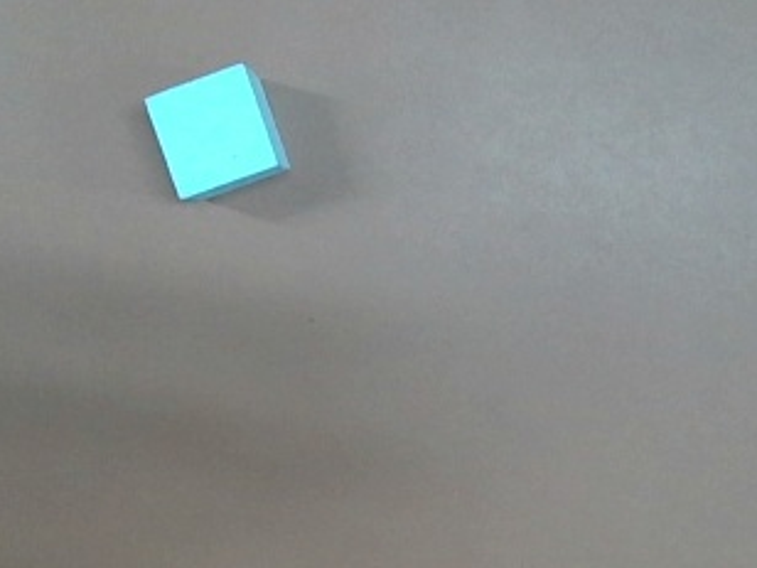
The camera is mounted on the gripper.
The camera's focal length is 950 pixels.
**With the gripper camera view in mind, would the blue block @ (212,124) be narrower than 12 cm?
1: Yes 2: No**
1

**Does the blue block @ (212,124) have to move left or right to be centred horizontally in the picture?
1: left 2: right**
2

